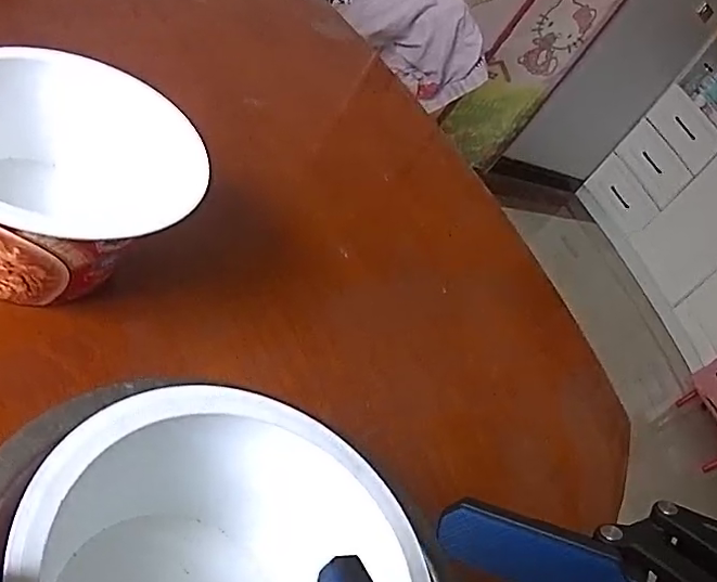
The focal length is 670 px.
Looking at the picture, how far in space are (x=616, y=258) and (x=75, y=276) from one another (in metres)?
3.16

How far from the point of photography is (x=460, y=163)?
50.4 cm

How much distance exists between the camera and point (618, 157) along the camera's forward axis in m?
2.98

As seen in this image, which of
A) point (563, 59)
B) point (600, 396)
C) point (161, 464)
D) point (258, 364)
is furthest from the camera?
point (563, 59)

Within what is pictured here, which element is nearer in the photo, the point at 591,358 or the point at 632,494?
the point at 591,358

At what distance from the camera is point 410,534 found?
16.0 cm

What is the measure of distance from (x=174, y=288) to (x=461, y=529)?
0.15 metres

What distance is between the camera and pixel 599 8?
2072mm

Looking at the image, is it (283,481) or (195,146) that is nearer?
(283,481)

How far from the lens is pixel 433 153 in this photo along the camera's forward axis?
0.49m

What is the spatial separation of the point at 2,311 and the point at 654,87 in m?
3.04

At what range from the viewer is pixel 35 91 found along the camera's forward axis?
229mm

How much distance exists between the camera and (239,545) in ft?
0.57

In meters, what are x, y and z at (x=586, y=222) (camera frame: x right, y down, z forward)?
(1.116, -0.351, 3.097)

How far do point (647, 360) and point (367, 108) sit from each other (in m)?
2.42

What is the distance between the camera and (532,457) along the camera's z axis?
0.32 m

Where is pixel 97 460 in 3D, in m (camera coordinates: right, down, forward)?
(-0.055, 0.036, 0.132)

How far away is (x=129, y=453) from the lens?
0.14 meters

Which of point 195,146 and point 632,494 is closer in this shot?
point 195,146

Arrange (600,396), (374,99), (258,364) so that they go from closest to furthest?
1. (258,364)
2. (600,396)
3. (374,99)

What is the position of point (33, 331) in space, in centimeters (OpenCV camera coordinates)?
(-10.8, 1.2, 20.4)

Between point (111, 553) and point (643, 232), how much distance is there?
3155 mm

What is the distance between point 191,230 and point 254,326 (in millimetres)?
54
